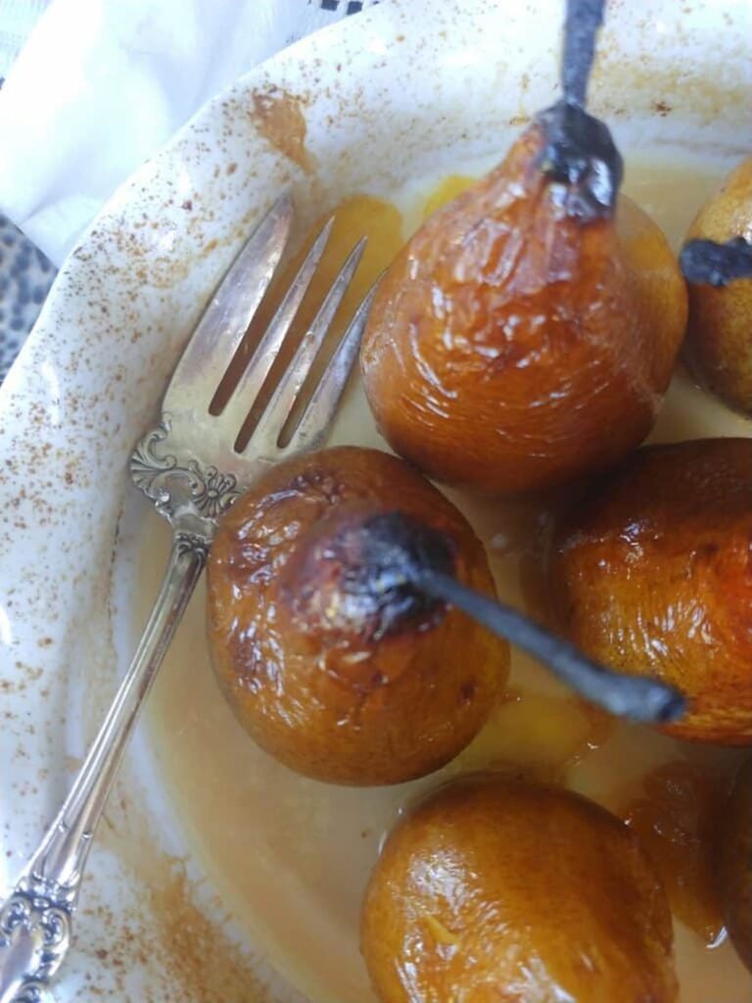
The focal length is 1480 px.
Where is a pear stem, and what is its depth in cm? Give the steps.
Location: (433, 578)
Opposite edges: (346, 533), (674, 719)
Span in pixels = √((674 - 346)² + (719 - 533)²) = 377 px
Real span ≈ 5.7 cm
Depth = focal length · real span / span in pixels = 1480 · 5.7 / 377 = 22.4 cm
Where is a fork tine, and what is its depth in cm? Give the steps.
Location: (228, 313)
Opposite edges: (178, 409), (291, 199)
Span in pixels = √((291 - 178)² + (409 - 199)²) = 238 px
Real span ≈ 4.8 cm
Depth = focal length · real span / span in pixels = 1480 · 4.8 / 238 = 29.8 cm
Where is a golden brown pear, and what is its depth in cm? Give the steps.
Location: (524, 333)
Opposite edges: (421, 468), (626, 198)
Span in pixels = √((626 - 421)² + (468 - 198)²) = 339 px
Real span ≈ 5.7 cm
Depth = focal length · real span / span in pixels = 1480 · 5.7 / 339 = 24.9 cm
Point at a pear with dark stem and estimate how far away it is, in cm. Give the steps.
Location: (373, 624)
Opposite edges: (212, 548), (674, 716)
Span in pixels = √((674 - 212)² + (716 - 548)²) = 492 px
Real span ≈ 8.4 cm
Depth = focal length · real span / span in pixels = 1480 · 8.4 / 492 = 25.3 cm
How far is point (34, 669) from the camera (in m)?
0.271
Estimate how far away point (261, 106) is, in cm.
29.0
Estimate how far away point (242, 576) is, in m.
0.260
